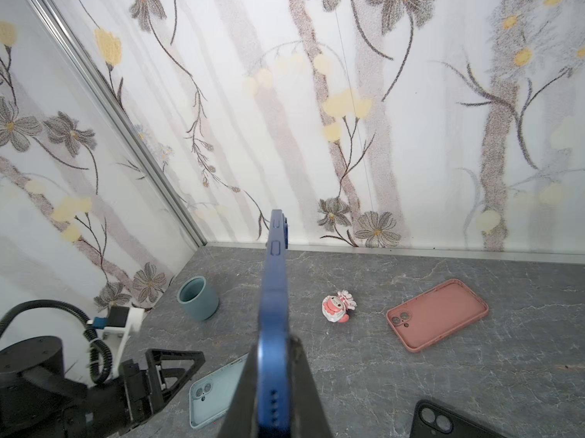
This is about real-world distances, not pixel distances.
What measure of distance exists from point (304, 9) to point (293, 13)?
1.8 cm

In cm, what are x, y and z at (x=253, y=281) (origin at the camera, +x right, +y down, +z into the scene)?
(-10.3, 15.2, 68.0)

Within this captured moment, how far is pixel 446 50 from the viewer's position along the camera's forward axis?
1.305ft

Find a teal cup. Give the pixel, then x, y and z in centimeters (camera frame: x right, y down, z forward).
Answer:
(198, 305), at (-22.0, 18.8, 60.4)

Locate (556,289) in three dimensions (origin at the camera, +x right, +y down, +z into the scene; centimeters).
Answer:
(41.8, 10.5, 45.0)

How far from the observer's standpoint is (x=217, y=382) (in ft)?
1.670

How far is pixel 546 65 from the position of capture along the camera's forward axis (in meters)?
0.373

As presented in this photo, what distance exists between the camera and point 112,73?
60.8 cm

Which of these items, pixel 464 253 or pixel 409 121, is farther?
pixel 464 253

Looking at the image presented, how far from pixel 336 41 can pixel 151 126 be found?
51.9cm

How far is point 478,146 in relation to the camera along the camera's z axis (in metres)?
0.462

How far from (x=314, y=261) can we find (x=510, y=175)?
1.331ft

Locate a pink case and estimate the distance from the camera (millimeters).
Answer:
(436,315), 473 millimeters

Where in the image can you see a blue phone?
(274,277)

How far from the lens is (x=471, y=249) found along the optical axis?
1.879 ft

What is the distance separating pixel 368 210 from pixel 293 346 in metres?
0.553

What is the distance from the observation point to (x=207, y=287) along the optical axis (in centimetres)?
62.1

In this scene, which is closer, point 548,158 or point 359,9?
point 359,9

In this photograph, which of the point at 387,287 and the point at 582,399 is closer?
the point at 582,399

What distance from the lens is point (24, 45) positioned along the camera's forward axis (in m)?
0.510
